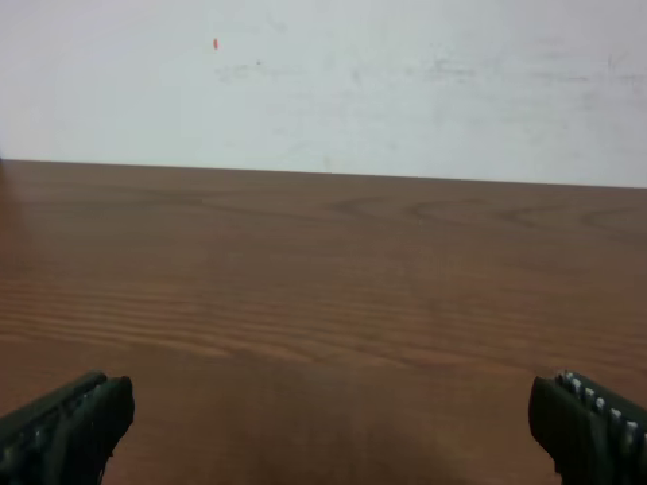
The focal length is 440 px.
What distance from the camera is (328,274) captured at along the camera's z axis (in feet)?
1.389

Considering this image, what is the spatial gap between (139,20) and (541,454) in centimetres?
62.0

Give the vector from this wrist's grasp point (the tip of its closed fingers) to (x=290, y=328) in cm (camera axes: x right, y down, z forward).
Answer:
(-2.8, 3.6, 26.4)

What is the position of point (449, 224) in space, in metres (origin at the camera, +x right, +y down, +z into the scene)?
(0.147, -0.021, 0.506)

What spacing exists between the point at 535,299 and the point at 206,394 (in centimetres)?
28.9

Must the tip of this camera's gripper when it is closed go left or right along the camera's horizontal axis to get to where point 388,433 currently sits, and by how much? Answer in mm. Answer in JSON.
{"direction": "right", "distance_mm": 40}

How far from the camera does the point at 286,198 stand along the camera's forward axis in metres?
0.561

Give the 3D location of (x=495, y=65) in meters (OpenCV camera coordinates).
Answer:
(0.212, -0.219, 0.533)

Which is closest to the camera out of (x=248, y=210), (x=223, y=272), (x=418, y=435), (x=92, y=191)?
(x=418, y=435)

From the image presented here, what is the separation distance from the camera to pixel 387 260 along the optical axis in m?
0.441

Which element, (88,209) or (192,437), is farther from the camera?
(88,209)

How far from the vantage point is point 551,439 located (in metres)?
0.092

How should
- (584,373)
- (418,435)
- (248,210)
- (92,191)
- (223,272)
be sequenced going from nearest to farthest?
(418,435) < (584,373) < (223,272) < (248,210) < (92,191)

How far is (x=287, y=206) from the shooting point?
54.3 cm

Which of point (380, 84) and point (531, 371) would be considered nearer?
point (531, 371)

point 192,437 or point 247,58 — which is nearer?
point 192,437

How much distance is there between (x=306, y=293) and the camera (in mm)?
399

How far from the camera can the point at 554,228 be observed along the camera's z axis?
49.6 centimetres

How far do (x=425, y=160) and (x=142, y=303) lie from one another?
16.09 inches

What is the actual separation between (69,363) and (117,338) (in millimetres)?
37

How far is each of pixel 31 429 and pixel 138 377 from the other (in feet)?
0.889

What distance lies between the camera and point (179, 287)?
406mm

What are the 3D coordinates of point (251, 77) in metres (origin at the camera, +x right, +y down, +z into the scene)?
(-0.094, -0.216, 0.574)

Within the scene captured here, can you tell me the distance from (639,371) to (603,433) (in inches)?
12.25

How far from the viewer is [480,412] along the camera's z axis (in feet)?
0.947

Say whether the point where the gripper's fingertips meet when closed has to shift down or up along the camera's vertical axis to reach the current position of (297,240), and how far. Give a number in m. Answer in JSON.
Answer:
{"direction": "up", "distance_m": 0.036}

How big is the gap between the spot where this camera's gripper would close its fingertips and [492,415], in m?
0.237
